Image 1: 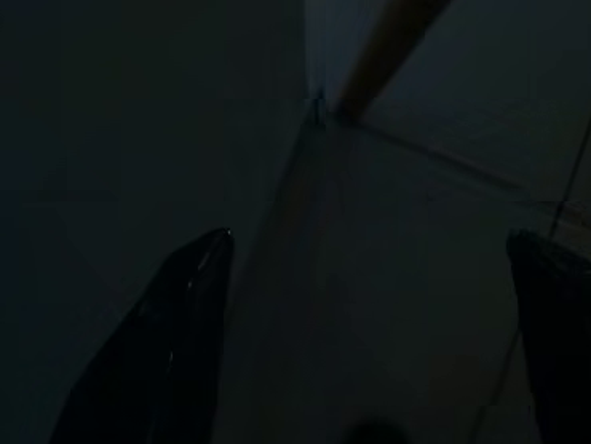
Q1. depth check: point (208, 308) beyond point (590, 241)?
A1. No

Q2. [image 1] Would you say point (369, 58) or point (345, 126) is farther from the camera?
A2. Point (345, 126)

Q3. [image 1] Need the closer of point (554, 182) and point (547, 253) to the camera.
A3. Point (547, 253)

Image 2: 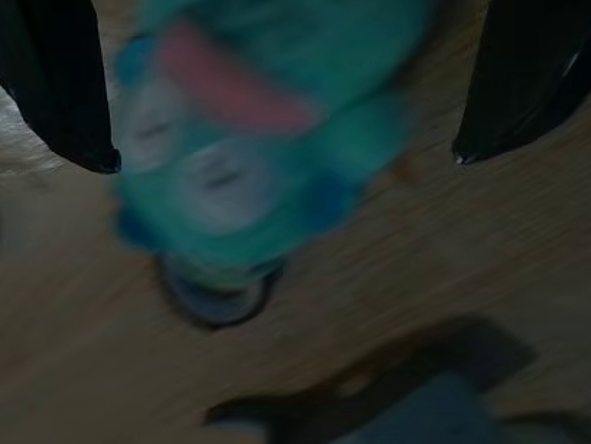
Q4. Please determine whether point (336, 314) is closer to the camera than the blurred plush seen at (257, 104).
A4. No

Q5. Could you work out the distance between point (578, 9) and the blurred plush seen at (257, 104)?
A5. 7 centimetres

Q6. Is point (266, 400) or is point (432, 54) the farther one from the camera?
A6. Point (266, 400)

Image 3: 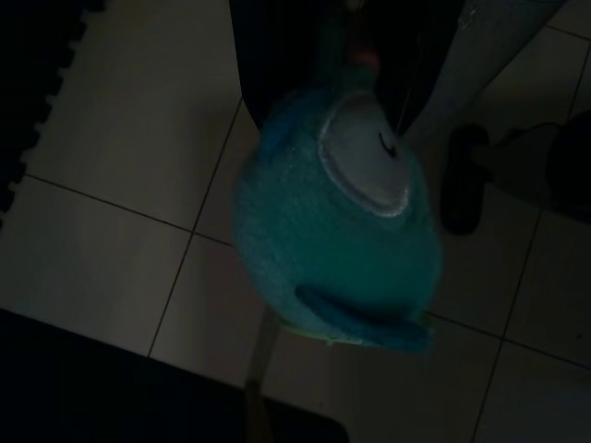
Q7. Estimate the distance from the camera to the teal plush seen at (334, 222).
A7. 6 centimetres

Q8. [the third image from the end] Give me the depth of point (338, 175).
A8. 68 centimetres

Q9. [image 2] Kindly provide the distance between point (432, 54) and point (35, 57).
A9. 13 centimetres

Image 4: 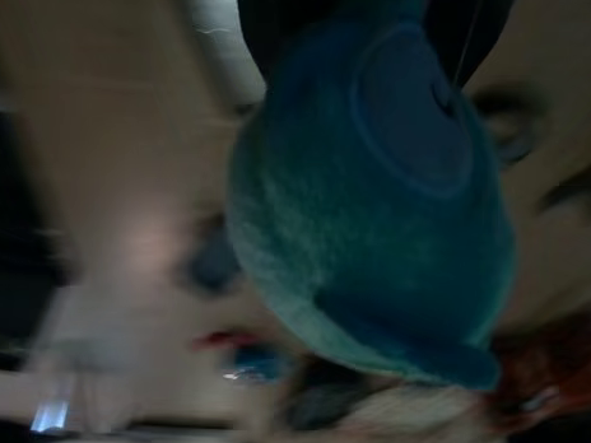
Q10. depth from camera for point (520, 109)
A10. 28 centimetres

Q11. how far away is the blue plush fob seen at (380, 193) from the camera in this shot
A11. 6 centimetres

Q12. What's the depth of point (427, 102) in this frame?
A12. 6 centimetres

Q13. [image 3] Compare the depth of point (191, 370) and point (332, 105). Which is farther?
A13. Point (191, 370)

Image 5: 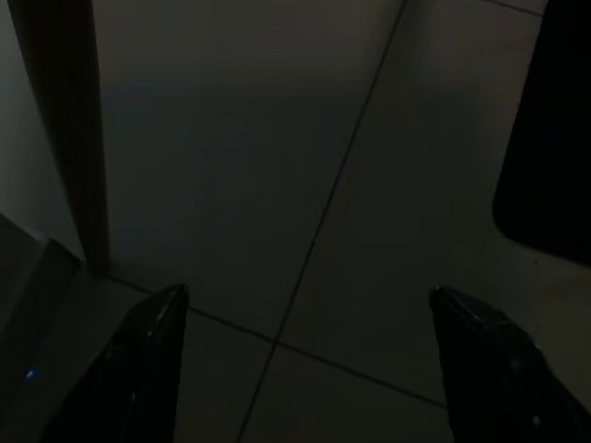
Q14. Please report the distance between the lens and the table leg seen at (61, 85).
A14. 38 centimetres

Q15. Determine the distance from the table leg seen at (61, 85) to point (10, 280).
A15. 30 centimetres

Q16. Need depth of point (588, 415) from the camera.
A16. 8 centimetres

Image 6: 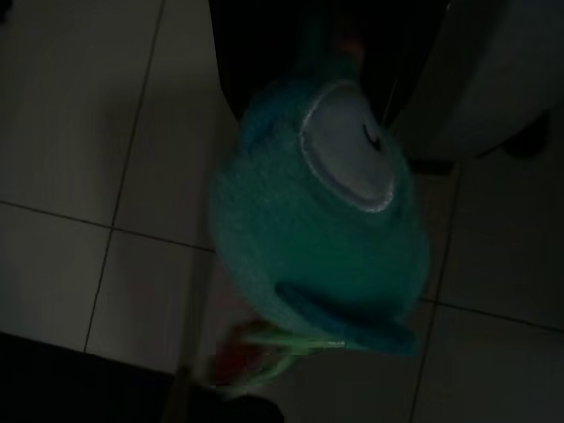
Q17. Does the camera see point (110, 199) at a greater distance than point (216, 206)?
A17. Yes

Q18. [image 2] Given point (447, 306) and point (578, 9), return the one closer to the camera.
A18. Point (578, 9)

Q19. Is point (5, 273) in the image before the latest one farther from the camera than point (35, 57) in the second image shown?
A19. Yes

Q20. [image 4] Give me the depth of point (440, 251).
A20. 6 centimetres

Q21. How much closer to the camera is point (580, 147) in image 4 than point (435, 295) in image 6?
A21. 36 centimetres

